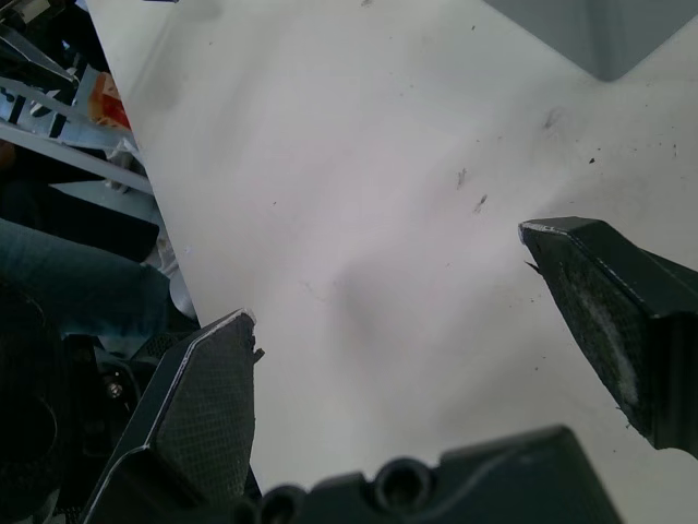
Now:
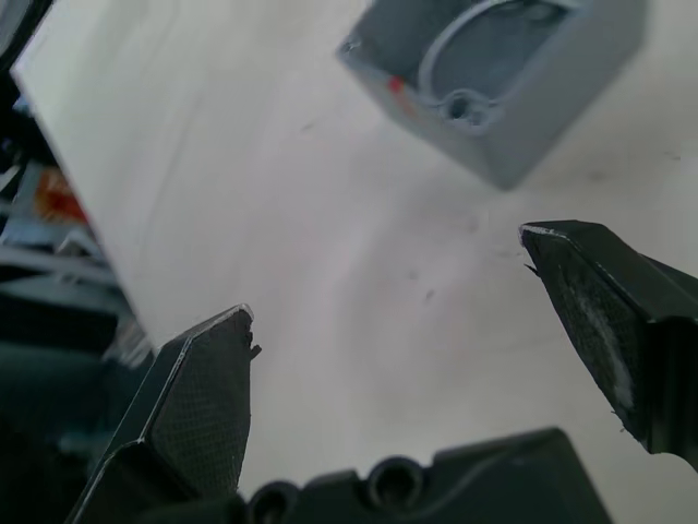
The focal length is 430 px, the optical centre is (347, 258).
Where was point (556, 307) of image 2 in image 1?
on the gripper
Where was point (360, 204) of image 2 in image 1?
[448, 107]
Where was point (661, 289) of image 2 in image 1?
on the gripper
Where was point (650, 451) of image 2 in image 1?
on the gripper
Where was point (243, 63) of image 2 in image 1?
out of view
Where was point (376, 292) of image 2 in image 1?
[452, 207]
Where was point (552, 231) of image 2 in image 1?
on the gripper
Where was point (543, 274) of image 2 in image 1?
on the gripper
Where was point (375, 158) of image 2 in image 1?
[475, 56]
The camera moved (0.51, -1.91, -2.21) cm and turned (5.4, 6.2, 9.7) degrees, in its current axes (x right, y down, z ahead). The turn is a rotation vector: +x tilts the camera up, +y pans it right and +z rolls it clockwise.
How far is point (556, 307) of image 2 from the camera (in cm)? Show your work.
Match in image 1: it moves with the camera, so can't triangulate
Depth by eye ≈ 9.2 cm
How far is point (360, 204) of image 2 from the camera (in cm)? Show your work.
Match in image 1: (448, 107)
Lens distortion: small
Corrected for the turn = (448, 107) rotated by (-5.4, -6.2, -9.7) degrees = (376, 143)
Disparity in y = 143 - 204 = -61 px
Pixels from centre = 143 - 258 = -115 px
Depth = (focal length × move down - pixels from centre × move ahead) / disparity = (430 × (-1.91) - (-115) × (-2.21)) / (-61) = (-821.3 - 254.15) / (-61) = -1075.45 / (-61) = 17.6 cm
